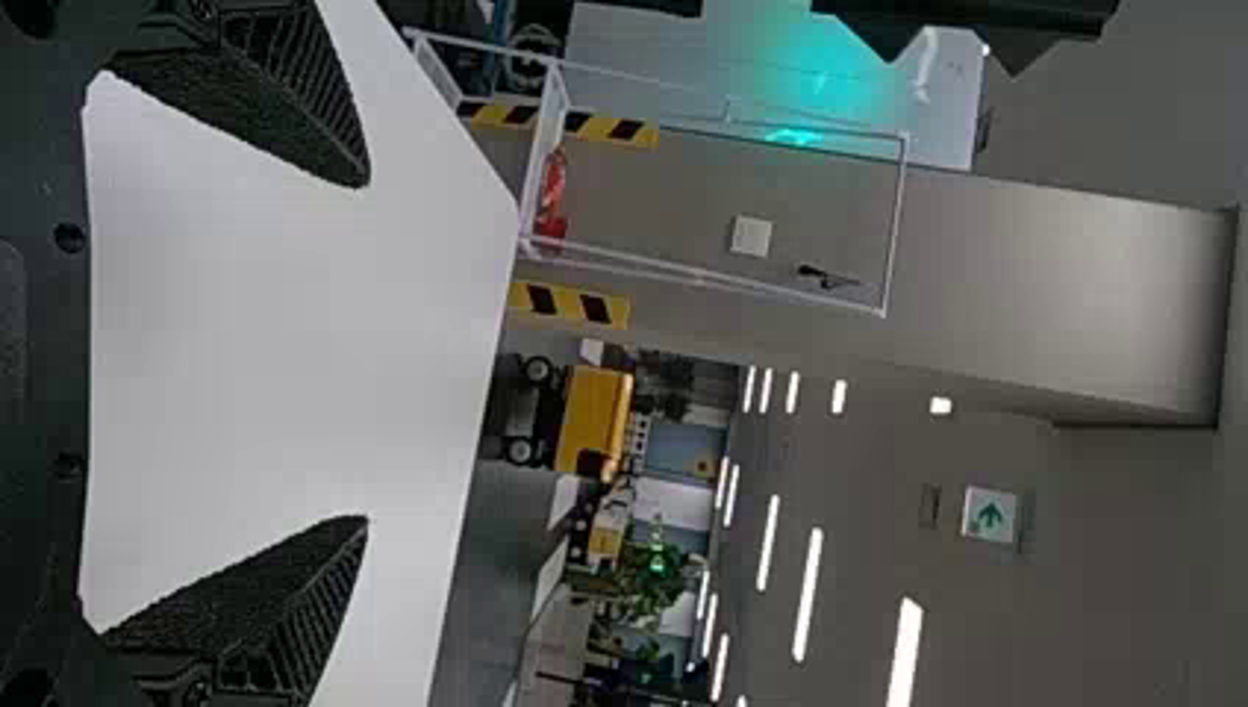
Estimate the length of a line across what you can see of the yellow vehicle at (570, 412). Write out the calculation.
True size ≈ 69.2 cm
Edges: (559, 469), (580, 365)
Size in pixels = √((580 - 559)² + (469 - 365)²) = 106 px
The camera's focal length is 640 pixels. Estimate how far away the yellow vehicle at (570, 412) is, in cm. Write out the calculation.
Depth = focal length × true size / size in pixels = 640 × 69.2 / 106 = 417.8 cm
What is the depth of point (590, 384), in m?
4.226
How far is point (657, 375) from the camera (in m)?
12.820
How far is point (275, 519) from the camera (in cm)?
30.7
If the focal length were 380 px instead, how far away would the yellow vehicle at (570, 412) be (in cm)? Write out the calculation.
Depth = focal length × true size / size in pixels = 380 × 69.2 / 106 = 248.1 cm
